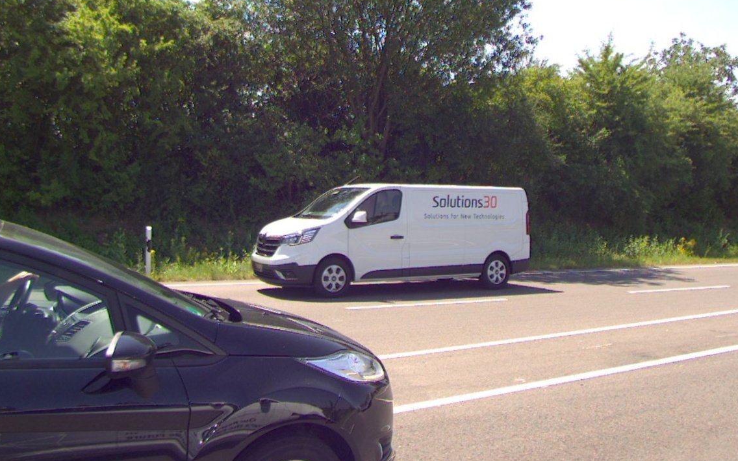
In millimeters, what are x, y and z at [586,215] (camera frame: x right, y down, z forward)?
(8819, -593, 26478)

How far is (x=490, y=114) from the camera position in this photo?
21.2 metres

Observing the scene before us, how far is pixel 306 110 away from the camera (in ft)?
74.0

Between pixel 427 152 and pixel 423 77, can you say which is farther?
pixel 427 152

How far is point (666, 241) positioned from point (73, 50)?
20.0 meters

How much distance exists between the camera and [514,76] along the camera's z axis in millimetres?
21568

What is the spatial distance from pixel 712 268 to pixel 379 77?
1126 cm

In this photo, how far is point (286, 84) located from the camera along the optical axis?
21.5 m

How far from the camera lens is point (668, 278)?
1425 cm

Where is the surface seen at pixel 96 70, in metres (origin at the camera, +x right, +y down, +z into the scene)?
(-7.84, -4.42, 17.89)

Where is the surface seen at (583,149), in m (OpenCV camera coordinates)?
(8.35, -3.08, 25.34)

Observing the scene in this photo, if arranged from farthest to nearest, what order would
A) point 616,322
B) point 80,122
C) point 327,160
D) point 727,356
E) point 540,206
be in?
1. point 327,160
2. point 80,122
3. point 540,206
4. point 616,322
5. point 727,356

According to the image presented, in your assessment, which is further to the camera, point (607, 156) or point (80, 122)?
point (607, 156)

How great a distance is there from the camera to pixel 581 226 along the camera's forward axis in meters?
25.4

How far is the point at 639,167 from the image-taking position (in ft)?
87.9

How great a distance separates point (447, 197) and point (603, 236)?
13.6 meters

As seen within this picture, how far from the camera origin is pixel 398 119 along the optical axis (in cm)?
2114

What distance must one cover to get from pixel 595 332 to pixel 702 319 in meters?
2.00

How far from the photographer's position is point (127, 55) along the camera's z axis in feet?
55.5

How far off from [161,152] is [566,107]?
637 inches

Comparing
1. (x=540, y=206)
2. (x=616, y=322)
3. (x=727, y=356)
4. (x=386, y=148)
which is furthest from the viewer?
(x=386, y=148)

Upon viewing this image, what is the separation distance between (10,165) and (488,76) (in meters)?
14.9

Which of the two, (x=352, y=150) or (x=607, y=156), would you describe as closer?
(x=352, y=150)
